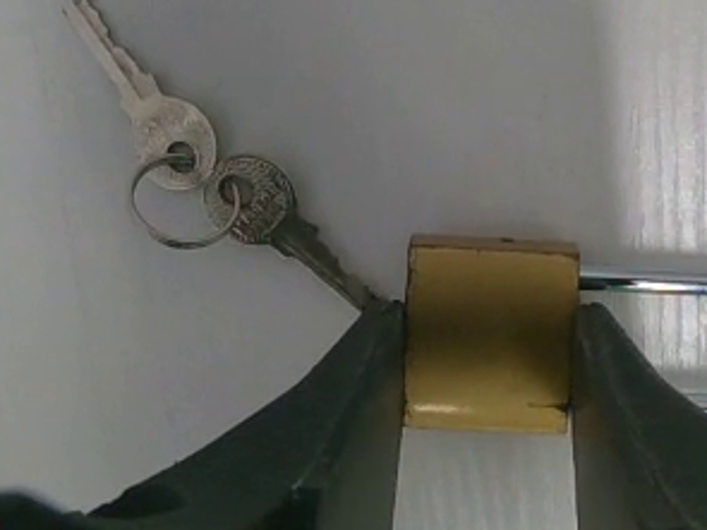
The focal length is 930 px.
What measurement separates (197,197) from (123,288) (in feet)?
0.07

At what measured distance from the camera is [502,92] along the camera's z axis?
14.2cm

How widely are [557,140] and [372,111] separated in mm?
29

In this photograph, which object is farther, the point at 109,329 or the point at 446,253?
the point at 109,329

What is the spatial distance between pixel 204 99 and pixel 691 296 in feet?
0.27

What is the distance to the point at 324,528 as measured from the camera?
7.4cm

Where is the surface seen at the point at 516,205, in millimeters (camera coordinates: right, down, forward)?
(26, -9, 146)

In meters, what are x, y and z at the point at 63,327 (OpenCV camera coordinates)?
(-0.048, 0.010, 0.167)

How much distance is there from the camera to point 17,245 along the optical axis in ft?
0.54

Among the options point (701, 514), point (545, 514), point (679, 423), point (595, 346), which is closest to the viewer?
point (701, 514)

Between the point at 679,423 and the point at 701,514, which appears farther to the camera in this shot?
the point at 679,423

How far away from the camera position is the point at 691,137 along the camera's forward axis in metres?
0.14

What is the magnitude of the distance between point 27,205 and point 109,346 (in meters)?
0.03

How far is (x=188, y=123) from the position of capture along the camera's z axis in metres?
0.15

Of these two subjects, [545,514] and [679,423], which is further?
[545,514]

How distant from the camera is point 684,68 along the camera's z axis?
13.5 cm

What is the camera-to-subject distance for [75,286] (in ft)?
0.54

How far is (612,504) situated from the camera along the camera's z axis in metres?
0.08

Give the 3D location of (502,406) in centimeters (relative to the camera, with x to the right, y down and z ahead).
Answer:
(2.3, 2.2, 14.5)

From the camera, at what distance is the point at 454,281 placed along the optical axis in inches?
5.60

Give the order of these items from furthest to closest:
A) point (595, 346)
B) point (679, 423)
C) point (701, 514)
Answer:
point (595, 346) > point (679, 423) > point (701, 514)

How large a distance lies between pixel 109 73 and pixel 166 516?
96mm

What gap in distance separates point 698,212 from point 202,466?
8.9cm
